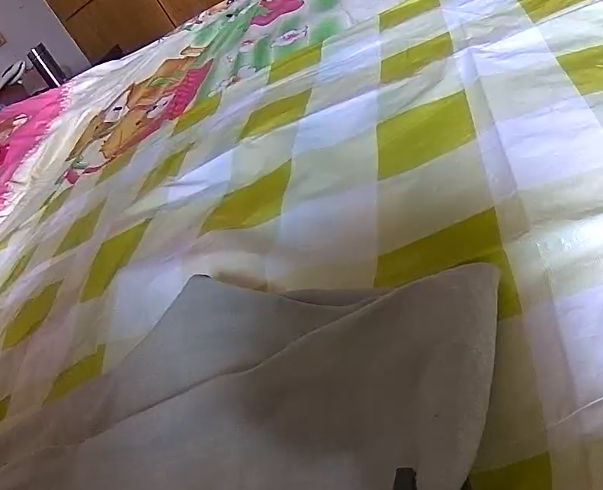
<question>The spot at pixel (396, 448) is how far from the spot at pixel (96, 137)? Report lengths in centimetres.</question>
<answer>It comes to 73.6 centimeters.</answer>
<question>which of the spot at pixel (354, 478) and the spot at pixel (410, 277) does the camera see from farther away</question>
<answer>My answer is the spot at pixel (410, 277).</answer>
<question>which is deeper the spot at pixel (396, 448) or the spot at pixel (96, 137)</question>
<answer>I think the spot at pixel (96, 137).</answer>
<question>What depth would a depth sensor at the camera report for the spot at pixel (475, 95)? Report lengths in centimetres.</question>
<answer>Its depth is about 29.9 centimeters.</answer>
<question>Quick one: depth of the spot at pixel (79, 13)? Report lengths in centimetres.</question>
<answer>Its depth is about 222.9 centimeters.</answer>
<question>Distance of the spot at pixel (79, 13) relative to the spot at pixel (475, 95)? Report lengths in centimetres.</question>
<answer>My estimate is 241.6 centimeters.</answer>
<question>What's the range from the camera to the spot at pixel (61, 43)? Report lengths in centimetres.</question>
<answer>The camera is 222.1 centimeters from the spot at pixel (61, 43).</answer>
